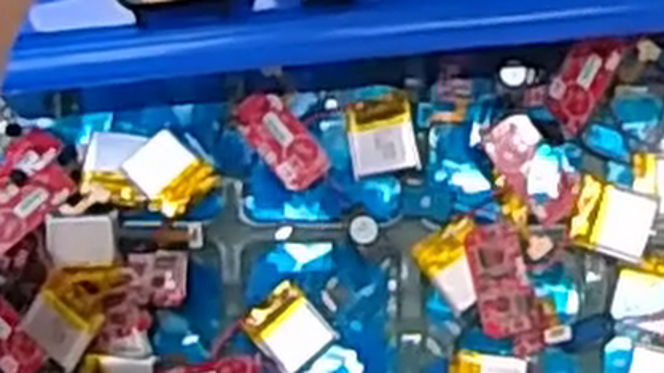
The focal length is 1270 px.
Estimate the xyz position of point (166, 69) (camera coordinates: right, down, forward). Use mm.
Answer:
(-44, -31, 339)

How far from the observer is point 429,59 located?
34.2 centimetres

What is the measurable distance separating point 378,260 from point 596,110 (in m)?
0.071

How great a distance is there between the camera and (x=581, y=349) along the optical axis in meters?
0.337

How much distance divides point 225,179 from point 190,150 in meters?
0.013

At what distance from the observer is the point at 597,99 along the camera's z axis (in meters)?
0.332

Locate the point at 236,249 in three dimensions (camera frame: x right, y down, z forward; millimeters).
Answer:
(-26, 17, 346)

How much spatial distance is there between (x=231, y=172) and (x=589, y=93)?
9.9 cm

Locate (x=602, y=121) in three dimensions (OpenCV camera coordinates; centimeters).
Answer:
(7.2, -1.7, 33.8)

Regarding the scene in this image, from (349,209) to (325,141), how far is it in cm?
2.0

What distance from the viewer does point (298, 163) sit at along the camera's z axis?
1.133 feet

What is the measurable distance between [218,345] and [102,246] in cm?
4.1

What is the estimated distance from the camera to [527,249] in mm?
334

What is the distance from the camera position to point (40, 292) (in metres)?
0.339

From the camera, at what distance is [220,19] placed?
341 millimetres

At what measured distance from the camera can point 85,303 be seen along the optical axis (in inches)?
13.31

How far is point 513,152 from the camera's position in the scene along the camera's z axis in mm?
334
